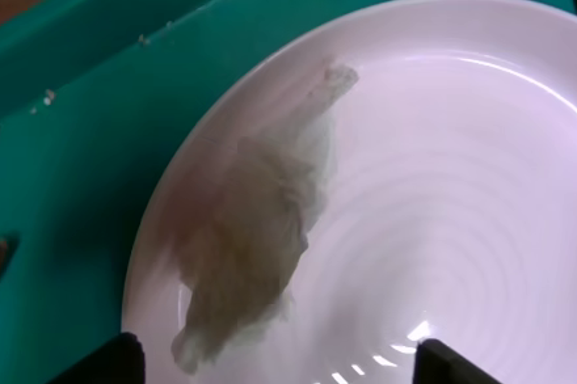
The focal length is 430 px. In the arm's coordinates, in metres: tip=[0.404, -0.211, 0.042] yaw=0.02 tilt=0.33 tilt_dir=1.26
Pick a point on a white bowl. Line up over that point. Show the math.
White bowl: pixel (505, 236)
Where the gripper would land: (263, 293)
Offset right in the image ~ 0.080 m
Offset up in the image ~ 0.018 m
Image right, in the arm's axes = (cos(yaw), sin(yaw)) = (cos(0.02), sin(0.02)) = (1.000, 0.020)
Image up, in the arm's axes = (-sin(yaw), cos(yaw)) = (-0.020, 1.000)
Move = offset right * image right + offset up * image up = 0.080 * (1.000, 0.020) + 0.018 * (-0.020, 1.000) = (0.080, 0.020) m
Target = tip + move = (0.404, -0.211) + (0.080, 0.020) = (0.484, -0.191) m
Length of the move = sqrt(0.080**2 + 0.020**2) = 0.082 m
Lined up before moving (within 0.02 m)? 0.082 >= 0.02, so no
